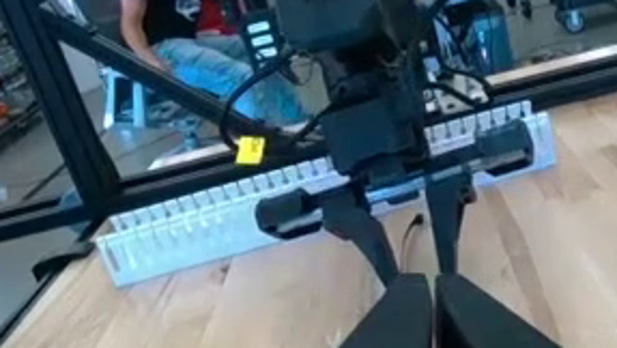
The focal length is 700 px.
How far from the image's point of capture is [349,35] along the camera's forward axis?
0.389 meters

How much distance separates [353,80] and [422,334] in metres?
0.343

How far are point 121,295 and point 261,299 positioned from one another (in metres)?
0.147

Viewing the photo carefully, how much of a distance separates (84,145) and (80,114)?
0.033 m

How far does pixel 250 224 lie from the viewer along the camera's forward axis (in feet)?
1.996

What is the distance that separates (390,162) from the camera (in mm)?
433

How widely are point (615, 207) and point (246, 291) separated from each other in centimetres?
28.4

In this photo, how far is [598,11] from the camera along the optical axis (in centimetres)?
338.2

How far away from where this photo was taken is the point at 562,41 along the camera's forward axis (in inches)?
122.31

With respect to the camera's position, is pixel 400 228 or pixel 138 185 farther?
pixel 138 185

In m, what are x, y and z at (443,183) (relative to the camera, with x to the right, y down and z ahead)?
(0.085, 0.006, 0.430)

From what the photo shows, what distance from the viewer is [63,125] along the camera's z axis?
2.567 ft

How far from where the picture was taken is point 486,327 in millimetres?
82

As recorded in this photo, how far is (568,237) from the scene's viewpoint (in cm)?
47.3

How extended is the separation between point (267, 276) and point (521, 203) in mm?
210

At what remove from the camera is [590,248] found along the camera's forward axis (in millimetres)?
449

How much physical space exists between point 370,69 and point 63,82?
0.469 meters

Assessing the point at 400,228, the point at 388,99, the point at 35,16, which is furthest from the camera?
the point at 35,16

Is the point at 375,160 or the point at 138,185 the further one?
the point at 138,185

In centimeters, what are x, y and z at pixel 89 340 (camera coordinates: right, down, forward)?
(-16.5, 12.7, 54.3)

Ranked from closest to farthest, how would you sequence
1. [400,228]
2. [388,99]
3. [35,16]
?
[388,99] → [400,228] → [35,16]

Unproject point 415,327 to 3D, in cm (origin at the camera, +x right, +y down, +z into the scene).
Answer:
(1.3, 1.8, 8.3)
